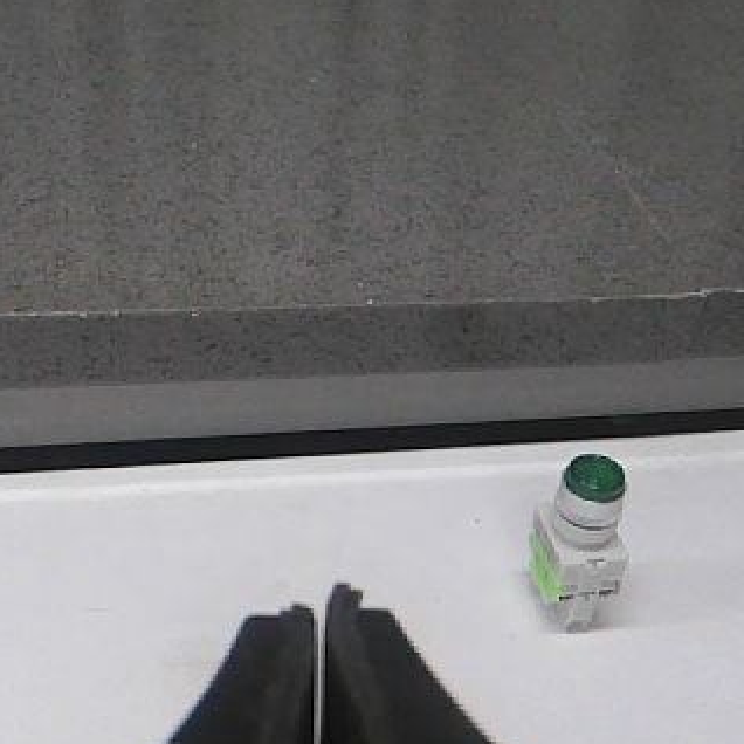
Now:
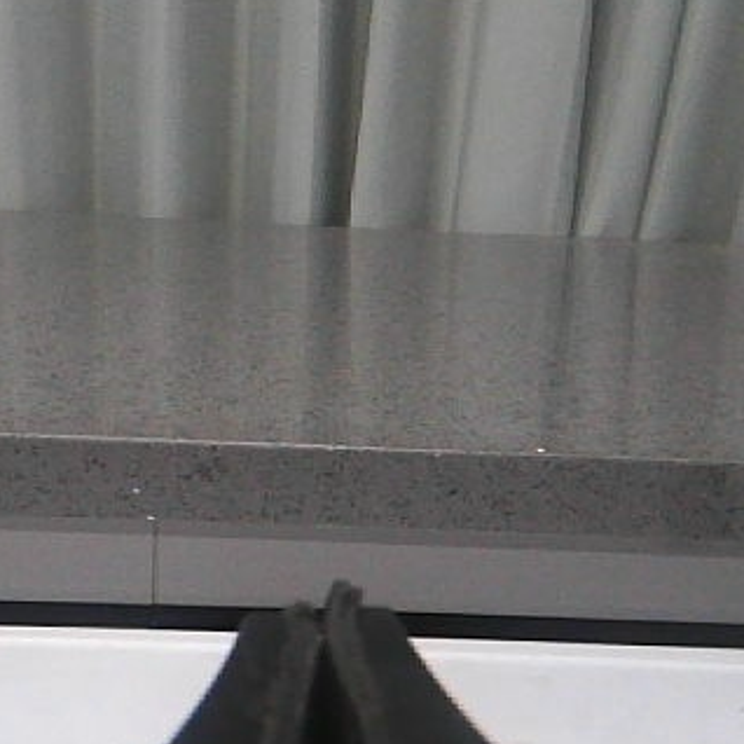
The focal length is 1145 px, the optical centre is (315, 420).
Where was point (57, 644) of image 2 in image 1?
out of view
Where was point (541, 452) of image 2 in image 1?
[298, 302]
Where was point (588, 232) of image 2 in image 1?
out of view
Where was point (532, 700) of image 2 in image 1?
[292, 531]
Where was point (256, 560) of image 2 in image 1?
[21, 409]
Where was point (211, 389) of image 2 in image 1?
out of view
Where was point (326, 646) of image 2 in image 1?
on the gripper
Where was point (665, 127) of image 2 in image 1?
out of view
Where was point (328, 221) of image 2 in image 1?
out of view
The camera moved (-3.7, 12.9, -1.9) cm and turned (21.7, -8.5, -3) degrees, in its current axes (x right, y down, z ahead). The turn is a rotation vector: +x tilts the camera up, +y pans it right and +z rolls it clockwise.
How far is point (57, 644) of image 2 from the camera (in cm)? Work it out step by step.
In image 1: out of view, so can't triangulate
Estimated depth: about 52.8 cm
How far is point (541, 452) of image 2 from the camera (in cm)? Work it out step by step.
In image 1: (298, 302)
Lens distortion: small
Without the rotation = (298, 302) rotated by (-21.7, 8.5, 3) degrees = (468, 750)
Disparity in y = 750 - 452 = 298 px
Pixels from centre = 750 - 420 = 330 px
Depth = (focal length * move down - pixels from centre * move ahead) / disparity = (1145 * 12.9 - 330 * (-1.9)) / 298 = (14770.5 - (-627)) / 298 = 15397.5 / 298 = 51.7 cm
